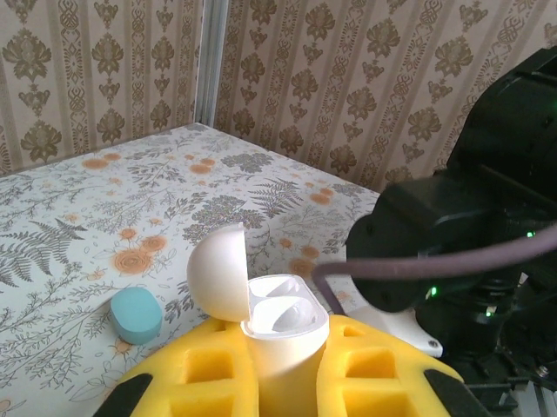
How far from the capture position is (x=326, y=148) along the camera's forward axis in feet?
2.705

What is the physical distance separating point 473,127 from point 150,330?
0.309m

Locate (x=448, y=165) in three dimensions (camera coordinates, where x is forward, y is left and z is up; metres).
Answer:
(0.235, -0.116, 0.030)

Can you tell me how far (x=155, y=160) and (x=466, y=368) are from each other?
0.596 metres

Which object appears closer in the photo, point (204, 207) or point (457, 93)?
point (204, 207)

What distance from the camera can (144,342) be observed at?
0.320 meters

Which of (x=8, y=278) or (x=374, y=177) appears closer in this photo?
(x=8, y=278)

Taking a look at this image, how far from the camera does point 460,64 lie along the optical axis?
0.643 metres

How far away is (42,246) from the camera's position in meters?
0.400

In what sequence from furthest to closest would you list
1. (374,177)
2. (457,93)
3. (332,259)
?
(374,177)
(457,93)
(332,259)

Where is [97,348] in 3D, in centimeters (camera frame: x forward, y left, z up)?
(30.9, 17.0, -12.9)

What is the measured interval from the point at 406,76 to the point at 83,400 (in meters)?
0.728

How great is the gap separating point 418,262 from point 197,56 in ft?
2.736

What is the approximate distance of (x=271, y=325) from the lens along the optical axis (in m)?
0.082

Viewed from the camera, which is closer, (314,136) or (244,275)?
(244,275)

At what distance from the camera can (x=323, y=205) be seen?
2.104 ft

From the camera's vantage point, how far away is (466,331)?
0.751 feet

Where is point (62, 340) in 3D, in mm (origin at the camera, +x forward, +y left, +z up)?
(309, 202, -121)

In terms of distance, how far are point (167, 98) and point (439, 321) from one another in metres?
0.763

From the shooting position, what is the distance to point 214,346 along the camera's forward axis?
7.0cm

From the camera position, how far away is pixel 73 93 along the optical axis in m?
0.589

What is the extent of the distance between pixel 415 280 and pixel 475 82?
2.067ft

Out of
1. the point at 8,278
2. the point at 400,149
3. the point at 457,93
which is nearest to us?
the point at 8,278
